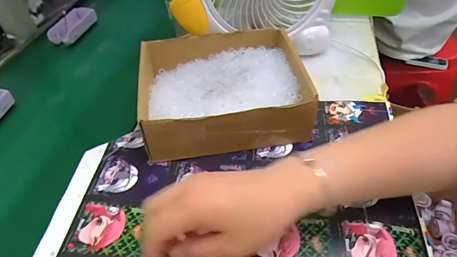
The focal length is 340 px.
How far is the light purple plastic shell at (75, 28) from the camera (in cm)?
66.6
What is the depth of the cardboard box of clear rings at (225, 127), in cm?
45.4
